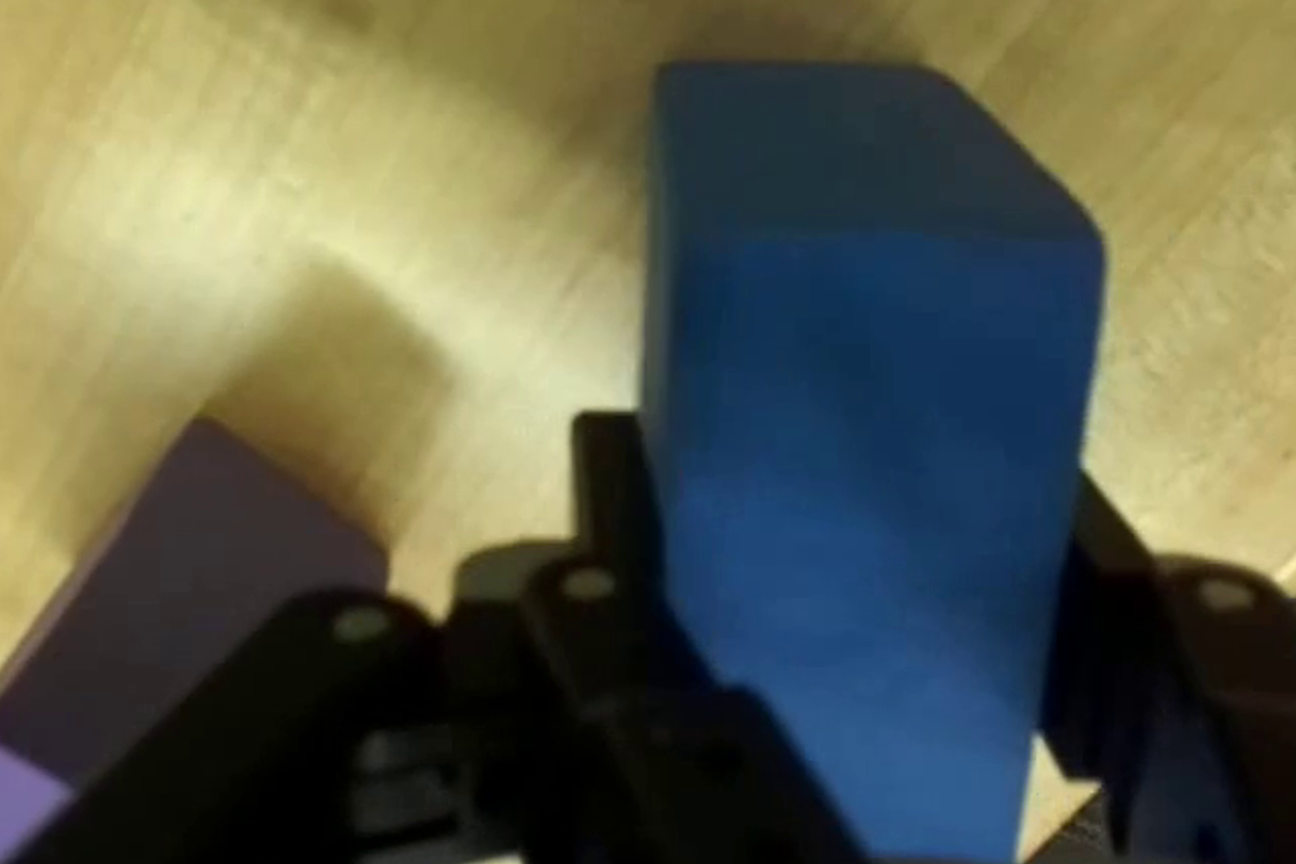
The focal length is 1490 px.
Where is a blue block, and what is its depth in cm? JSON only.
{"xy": [879, 266], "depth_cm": 12.7}
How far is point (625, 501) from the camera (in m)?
0.143
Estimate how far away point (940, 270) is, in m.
0.127
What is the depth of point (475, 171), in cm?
20.5
